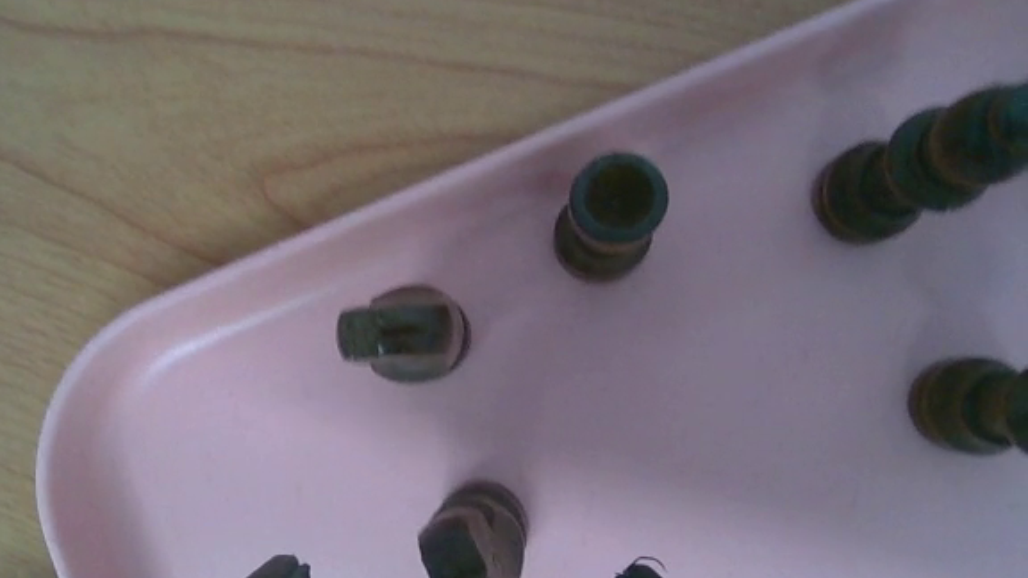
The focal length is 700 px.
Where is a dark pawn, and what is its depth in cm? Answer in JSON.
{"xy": [946, 154], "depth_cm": 9.0}
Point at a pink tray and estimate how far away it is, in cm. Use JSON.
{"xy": [752, 454], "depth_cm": 12.5}
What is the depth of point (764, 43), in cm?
11.4
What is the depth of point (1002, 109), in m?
0.08
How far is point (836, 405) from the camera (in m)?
0.12
